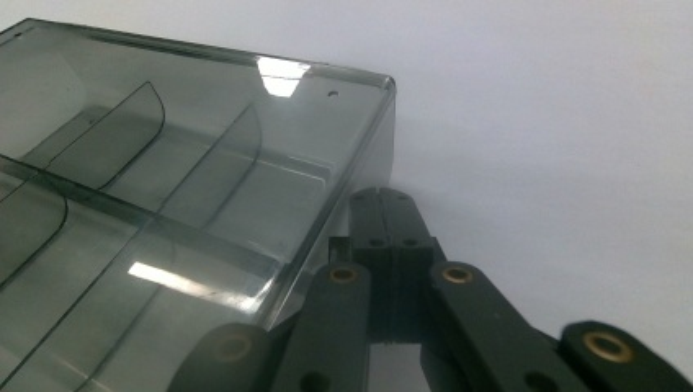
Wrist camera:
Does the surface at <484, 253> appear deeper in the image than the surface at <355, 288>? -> Yes.
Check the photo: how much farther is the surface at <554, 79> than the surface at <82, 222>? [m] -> 0.037 m.
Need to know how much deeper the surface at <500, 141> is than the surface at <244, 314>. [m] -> 0.059 m.
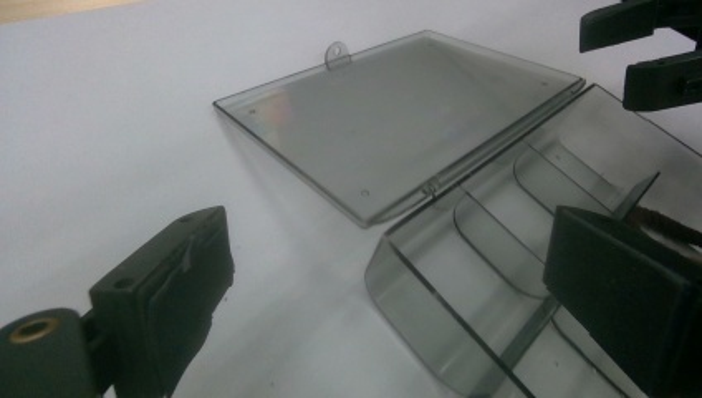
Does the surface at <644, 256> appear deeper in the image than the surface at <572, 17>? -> No.
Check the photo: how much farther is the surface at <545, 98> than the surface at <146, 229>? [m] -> 0.124 m.
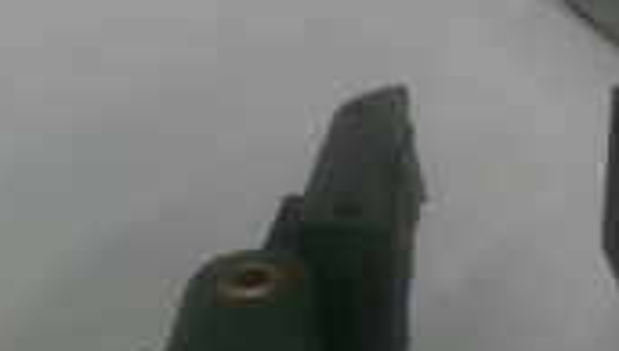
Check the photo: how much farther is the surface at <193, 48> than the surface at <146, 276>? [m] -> 0.032 m.
